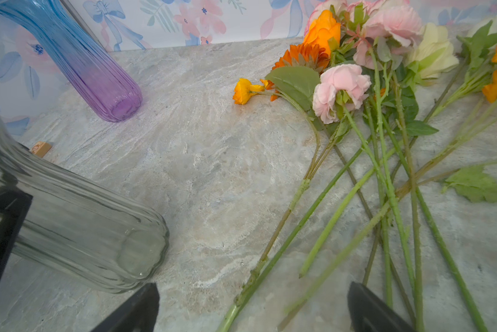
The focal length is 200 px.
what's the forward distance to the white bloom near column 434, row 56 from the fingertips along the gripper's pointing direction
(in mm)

285

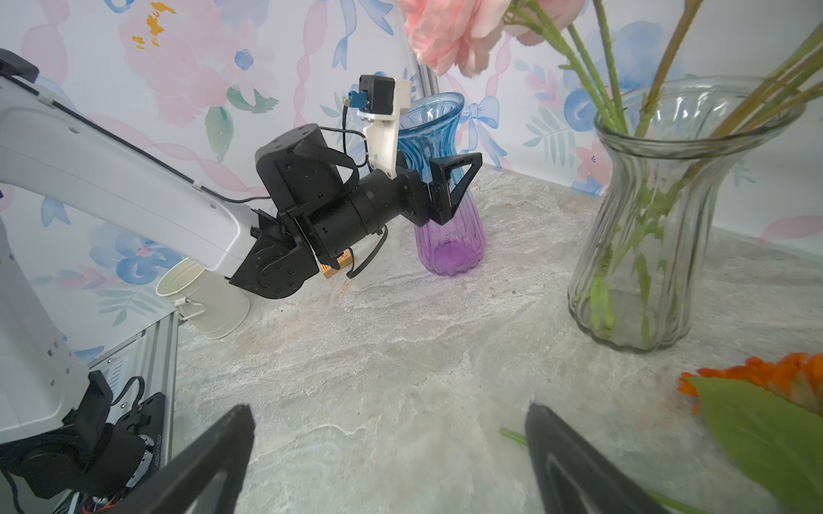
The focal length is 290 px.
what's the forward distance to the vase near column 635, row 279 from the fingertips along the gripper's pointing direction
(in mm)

168

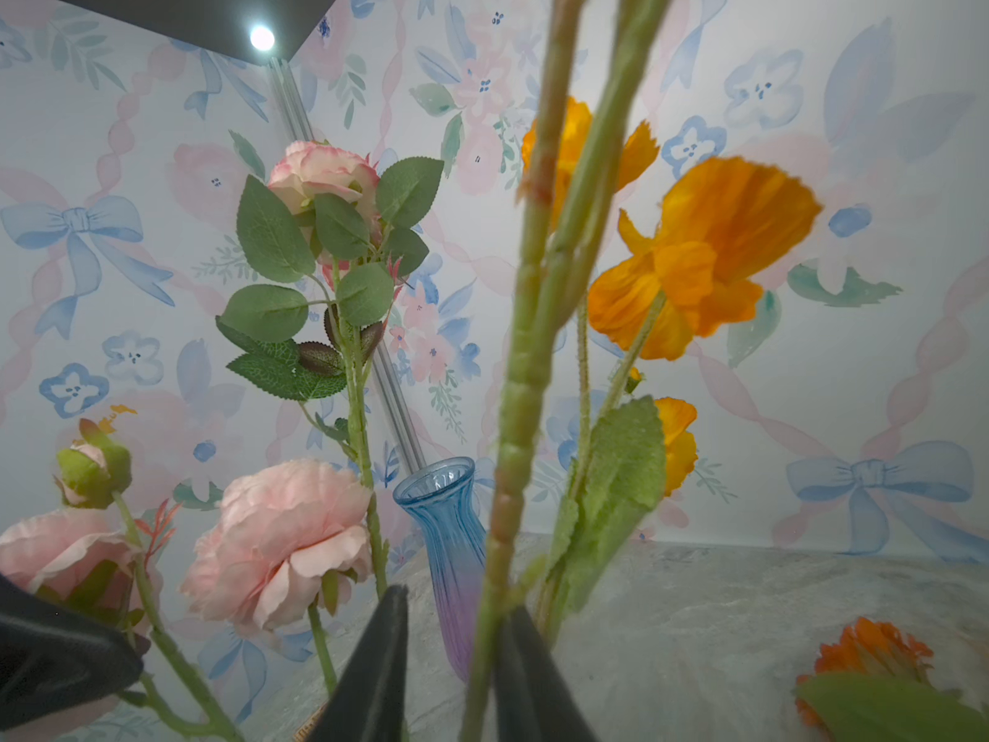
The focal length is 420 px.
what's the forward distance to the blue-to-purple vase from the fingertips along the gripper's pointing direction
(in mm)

282

